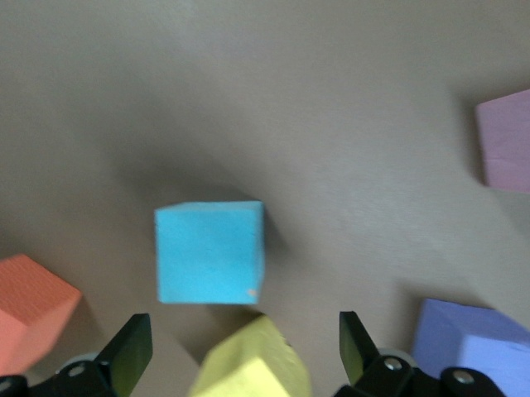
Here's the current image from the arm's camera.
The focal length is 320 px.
Suppose I rotate this shot 90° clockwise to make it portrait. Will the orange block at pixel x=39, y=302 sit lower or higher in the frame than the light blue block at pixel x=210, y=250? Answer: higher
Of the right or left border of the picture, which does the orange block at pixel x=39, y=302 sit nearer to? Answer: left
